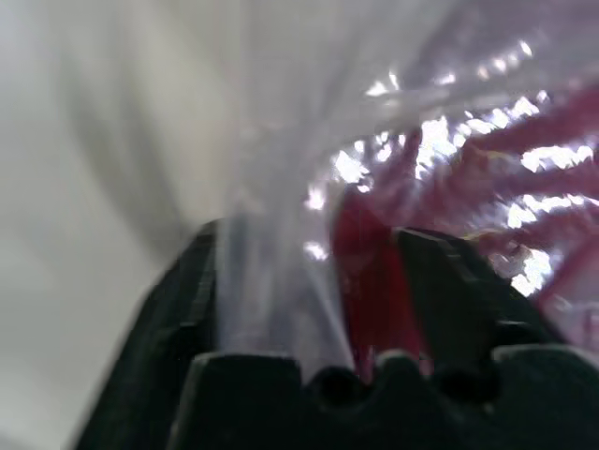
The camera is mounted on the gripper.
- From the camera, how far is the surface at (377, 148) (cm)? Tell me briefly.
- 11.1 cm from the camera.
- Give me the depth of the surface at (375, 216). I need it in cm. Tell me briefly.
- Approximately 11.1 cm.
- Which is the closer of the two, the surface at (221, 294) or the surface at (447, 211)? Tell me briefly.
- the surface at (221, 294)
- depth of the surface at (463, 242)
I need it in cm. Tell me briefly.
- It's about 8.5 cm away.
- Tell me the distance from the viewpoint to the surface at (405, 181). I need it in cm. Tell me briefly.
- 11.1 cm from the camera.
- Depth reading at the surface at (482, 154) (cm)? Tell me briefly.
- 11.3 cm or so.
